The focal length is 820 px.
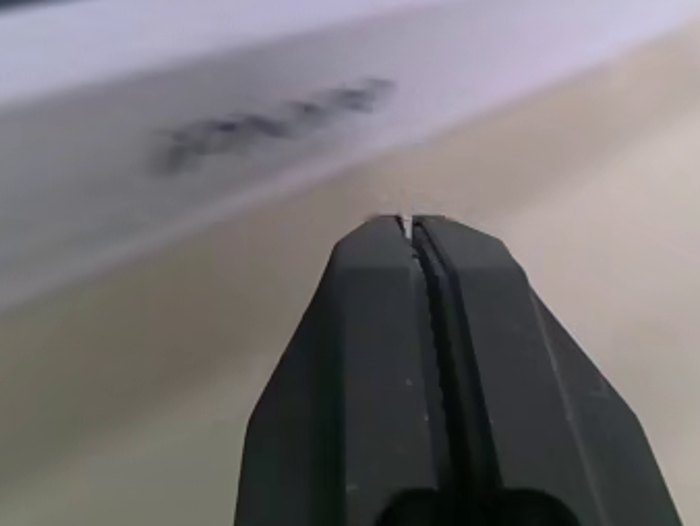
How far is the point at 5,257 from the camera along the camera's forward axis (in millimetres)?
90

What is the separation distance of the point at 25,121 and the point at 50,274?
1.12 inches

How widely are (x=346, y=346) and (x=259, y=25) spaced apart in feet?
0.115

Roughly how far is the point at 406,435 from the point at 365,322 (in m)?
0.012

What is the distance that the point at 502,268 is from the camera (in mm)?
78

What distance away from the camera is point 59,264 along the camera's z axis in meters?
0.096

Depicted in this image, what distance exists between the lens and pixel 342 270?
3.05 inches

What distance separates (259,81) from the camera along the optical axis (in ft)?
0.287

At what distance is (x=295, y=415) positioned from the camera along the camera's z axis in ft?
0.222

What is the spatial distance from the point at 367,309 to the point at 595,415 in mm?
21

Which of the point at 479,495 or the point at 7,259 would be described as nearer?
the point at 479,495

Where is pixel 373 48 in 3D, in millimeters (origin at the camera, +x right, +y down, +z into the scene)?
(3, -25, 95)

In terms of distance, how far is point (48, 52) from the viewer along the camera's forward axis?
73 millimetres

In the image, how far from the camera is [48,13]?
2.93 inches

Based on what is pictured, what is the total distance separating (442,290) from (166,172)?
0.037m

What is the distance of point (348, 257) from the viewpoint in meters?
0.079

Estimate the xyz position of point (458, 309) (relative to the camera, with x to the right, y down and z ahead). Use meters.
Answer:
(0.010, 0.004, 0.073)

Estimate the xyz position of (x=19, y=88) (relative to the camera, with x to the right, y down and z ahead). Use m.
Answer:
(-0.029, -0.016, 0.071)
